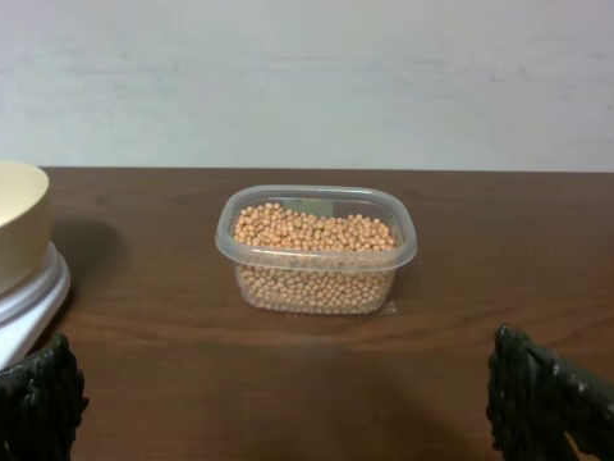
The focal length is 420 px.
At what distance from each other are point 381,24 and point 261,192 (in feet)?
0.985

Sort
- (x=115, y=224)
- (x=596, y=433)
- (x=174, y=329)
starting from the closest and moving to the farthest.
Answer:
(x=596, y=433) < (x=174, y=329) < (x=115, y=224)

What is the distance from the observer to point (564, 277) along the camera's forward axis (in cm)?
41.1

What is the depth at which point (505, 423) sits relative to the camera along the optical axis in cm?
8.6

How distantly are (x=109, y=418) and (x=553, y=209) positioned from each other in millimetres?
528

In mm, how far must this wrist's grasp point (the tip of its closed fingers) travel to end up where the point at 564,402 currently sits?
55

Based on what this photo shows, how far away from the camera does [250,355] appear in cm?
31.4

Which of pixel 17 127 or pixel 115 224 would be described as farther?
pixel 17 127

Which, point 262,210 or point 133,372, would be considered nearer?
point 133,372

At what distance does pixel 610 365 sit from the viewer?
1.047 ft

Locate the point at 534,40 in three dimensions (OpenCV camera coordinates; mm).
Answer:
(294, -248, 558)

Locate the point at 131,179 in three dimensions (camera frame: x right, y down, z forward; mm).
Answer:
(-252, -72, 576)

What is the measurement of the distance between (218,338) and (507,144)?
0.518 meters

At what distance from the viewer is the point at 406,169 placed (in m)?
0.634

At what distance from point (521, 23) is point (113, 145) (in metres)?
0.576

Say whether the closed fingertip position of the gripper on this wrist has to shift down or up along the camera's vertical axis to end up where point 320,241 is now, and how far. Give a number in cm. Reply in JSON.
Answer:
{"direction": "up", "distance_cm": 2.5}

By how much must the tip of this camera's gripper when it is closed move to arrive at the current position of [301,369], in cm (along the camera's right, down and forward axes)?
(0.3, 6.7, 21.1)

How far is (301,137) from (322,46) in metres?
0.125

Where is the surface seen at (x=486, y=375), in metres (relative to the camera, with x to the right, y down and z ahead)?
(0.128, 0.104, 0.307)

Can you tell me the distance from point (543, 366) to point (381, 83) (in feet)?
1.790

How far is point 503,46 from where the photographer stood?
559 millimetres

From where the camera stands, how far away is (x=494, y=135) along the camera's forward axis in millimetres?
620

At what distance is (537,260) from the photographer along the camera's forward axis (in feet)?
1.428

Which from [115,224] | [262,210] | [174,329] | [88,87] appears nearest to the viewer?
[174,329]

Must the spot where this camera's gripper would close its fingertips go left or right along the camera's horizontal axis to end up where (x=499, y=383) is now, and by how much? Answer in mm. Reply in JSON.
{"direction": "right", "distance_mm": 47}

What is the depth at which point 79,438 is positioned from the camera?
25.1 centimetres

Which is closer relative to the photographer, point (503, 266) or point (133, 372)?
point (133, 372)
